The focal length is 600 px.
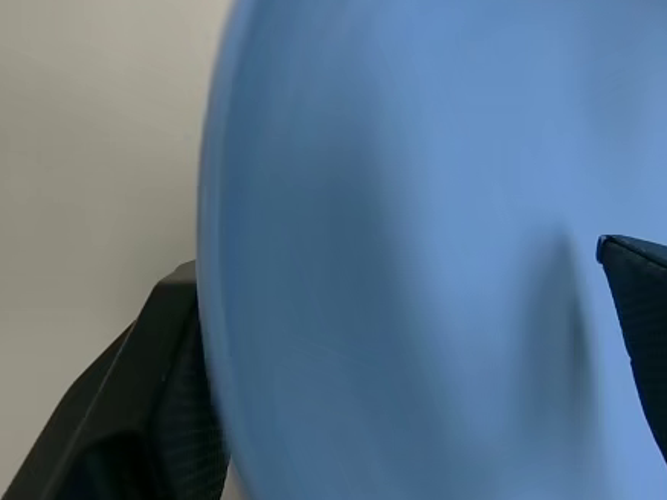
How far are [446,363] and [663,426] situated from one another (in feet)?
0.110

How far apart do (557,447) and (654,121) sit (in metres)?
0.068

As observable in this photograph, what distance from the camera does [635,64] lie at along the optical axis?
116mm

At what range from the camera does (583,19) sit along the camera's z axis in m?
0.111

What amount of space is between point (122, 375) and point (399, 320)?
45mm

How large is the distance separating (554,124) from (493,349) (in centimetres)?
4.3

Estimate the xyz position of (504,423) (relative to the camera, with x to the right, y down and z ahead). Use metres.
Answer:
(0.030, 0.030, 0.105)

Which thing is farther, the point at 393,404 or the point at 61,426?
the point at 393,404

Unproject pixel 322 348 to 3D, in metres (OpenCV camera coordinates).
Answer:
(-0.001, 0.014, 0.090)

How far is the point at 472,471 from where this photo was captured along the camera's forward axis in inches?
3.99

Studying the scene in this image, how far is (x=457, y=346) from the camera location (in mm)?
103

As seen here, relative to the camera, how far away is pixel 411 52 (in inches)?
3.84

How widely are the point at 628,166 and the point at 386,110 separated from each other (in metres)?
0.054

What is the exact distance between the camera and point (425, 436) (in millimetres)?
98

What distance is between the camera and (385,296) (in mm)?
97

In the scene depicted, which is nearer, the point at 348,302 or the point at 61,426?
the point at 61,426

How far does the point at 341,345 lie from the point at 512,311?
0.112ft

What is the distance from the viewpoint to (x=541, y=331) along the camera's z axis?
108mm

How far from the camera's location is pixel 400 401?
97 millimetres

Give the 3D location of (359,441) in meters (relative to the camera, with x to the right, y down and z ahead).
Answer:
(0.004, 0.029, 0.092)
